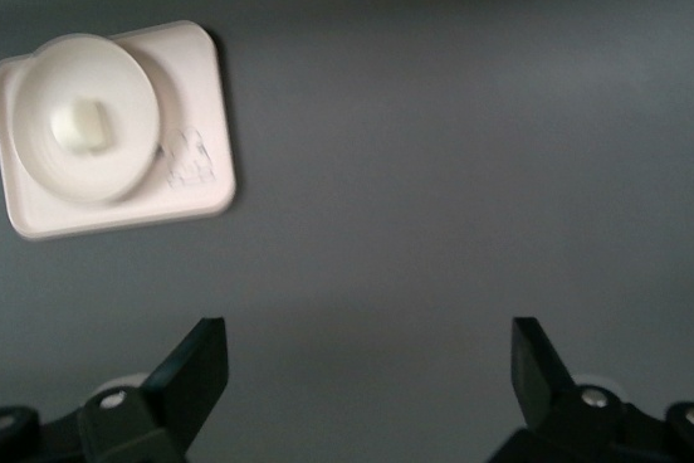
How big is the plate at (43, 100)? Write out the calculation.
Real size ≈ 20.9 cm
Edge pixels: (46, 45), (123, 198)
Size in pixels = √((123 − 46)² + (198 − 45)²) = 171 px
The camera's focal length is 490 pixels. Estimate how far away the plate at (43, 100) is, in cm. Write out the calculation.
Depth = focal length × real size / size in pixels = 490 × 20.9 / 171 = 59.9 cm
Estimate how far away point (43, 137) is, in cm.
60.8
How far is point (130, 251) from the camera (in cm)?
59.7
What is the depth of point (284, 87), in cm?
56.0
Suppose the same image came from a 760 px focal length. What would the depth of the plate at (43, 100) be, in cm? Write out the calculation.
Depth = focal length × real size / size in pixels = 760 × 20.9 / 171 = 92.9 cm
